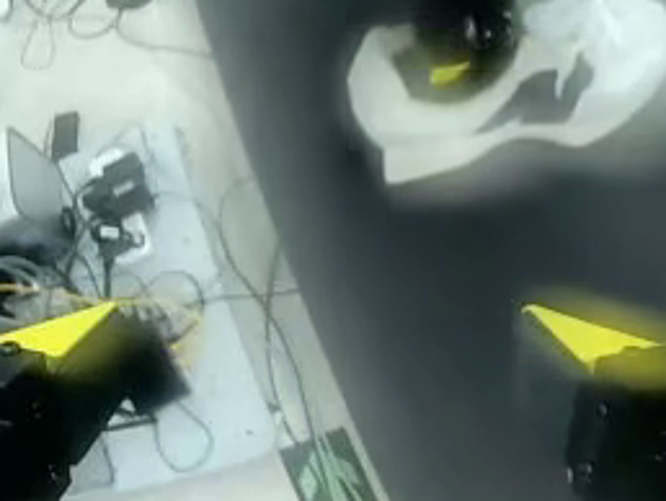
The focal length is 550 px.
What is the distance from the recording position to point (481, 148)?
0.393 metres

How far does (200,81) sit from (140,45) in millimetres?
255

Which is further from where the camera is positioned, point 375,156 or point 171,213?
point 171,213

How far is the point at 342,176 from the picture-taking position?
421 millimetres

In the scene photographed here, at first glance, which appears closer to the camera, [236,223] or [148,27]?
[236,223]

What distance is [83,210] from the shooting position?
1.123 m

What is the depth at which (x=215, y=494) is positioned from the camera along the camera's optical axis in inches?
41.82

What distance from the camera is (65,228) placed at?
3.723 ft

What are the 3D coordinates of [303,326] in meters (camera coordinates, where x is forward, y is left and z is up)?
(1.133, 0.061, -0.160)

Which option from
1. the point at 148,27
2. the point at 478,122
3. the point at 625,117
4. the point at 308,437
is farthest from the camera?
the point at 148,27

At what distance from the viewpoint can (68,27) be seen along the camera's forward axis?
4.832ft

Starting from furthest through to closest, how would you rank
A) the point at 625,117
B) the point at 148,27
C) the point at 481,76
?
the point at 148,27 > the point at 625,117 > the point at 481,76

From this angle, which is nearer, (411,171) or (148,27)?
(411,171)

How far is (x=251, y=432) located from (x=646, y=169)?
866mm

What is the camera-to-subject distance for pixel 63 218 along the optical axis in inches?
44.60

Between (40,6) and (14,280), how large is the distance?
3.427 feet

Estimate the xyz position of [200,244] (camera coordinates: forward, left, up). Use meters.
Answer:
(1.125, 0.277, 0.007)

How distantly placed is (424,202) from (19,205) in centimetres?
89.9

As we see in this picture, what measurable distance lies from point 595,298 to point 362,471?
0.813 meters

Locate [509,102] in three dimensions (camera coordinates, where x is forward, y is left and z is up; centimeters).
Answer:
(35.3, -12.3, 9.8)

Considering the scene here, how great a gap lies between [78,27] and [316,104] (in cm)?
139.9

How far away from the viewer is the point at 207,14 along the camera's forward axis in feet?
1.586

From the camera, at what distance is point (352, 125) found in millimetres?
432
